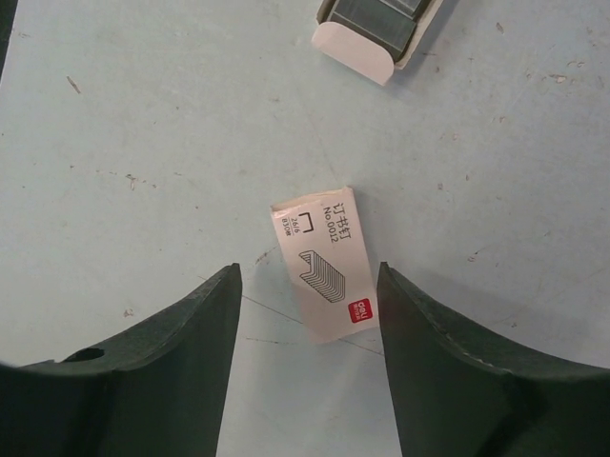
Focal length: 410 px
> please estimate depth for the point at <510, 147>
I'd say 15.5 centimeters.
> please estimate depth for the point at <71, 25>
I'd say 14.6 centimeters.
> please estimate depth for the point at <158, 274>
I'd say 17.1 centimeters.
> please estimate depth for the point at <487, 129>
I'd say 15.3 centimeters.
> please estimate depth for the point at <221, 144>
I'd say 15.6 centimeters.
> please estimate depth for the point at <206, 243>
I'd say 16.7 centimeters.
